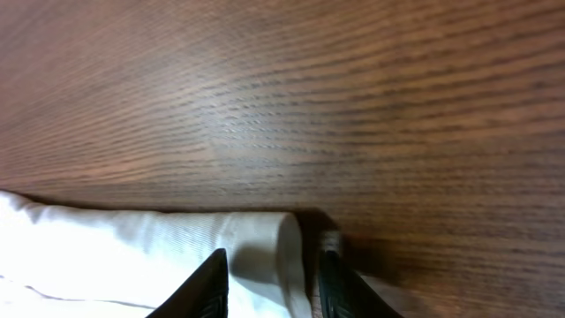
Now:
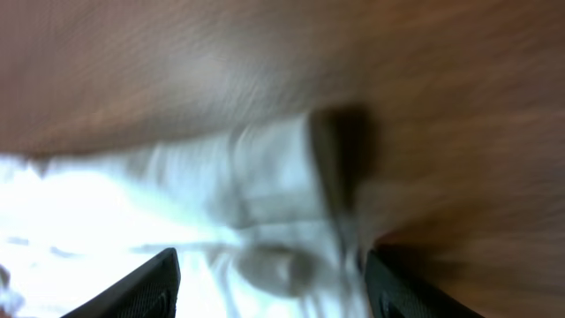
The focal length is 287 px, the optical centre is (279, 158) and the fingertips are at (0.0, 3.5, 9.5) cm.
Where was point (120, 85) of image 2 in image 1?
[120, 151]
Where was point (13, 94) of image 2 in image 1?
[18, 137]
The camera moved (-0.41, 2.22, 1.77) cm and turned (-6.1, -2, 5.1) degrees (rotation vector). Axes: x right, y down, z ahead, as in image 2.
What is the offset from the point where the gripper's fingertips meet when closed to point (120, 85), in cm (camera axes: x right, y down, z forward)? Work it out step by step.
Match in image 1: (120, 151)
Lens distortion: small
Without the rotation = (120, 151) rotated by (6.1, 2, -5.1) degrees = (131, 134)
Shift in y = 134 − 85 = 49 px
Pixels from centre = 134 − 158 = -24 px
Depth = (focal length × move down − pixels from centre × move ahead) ÷ shift = (287 × 2.22 − (-24) × 1.77) ÷ 49 = (637.14 − (-42.48)) ÷ 49 = 679.62 ÷ 49 = 13.9 cm
Right of the camera = (x − centre x) × depth ÷ focal length = (120 − 279) × 13.9 ÷ 287 = -7.7 cm
Down from the camera = (y − centre y) × depth ÷ focal length = (85 − 158) × 13.9 ÷ 287 = -3.5 cm
From the fingertips = (right, down, depth) − fingertips = (-7.7, -3.5, 13.9) − (0.0, 3.5, 9.5) = (-7.7, -7.0, 4.4) cm
Would closing now pinch that exact spot? no
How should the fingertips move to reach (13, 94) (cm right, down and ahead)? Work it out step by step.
Match in image 1: (18, 137)
Lens distortion: small
Without the rotation = (18, 137) rotated by (6.1, 2, -5.1) degrees = (31, 130)
Shift in y = 130 − 94 = 36 px
Pixels from centre = 130 − 158 = -28 px
Depth = (focal length × move down − pixels from centre × move ahead) ÷ shift = (287 × 2.22 − (-28) × 1.77) ÷ 36 = (637.14 − (-49.56)) ÷ 36 = 686.7 ÷ 36 = 19.1 cm
Right of the camera ≈ -17.9 cm
Down from the camera ≈ -4.3 cm
From the fingertips = (right, down, depth) − fingertips = (-17.9, -4.3, 19.1) − (0.0, 3.5, 9.5) = (-17.9, -7.8, 9.6) cm
Would closing now pinch that exact spot? no
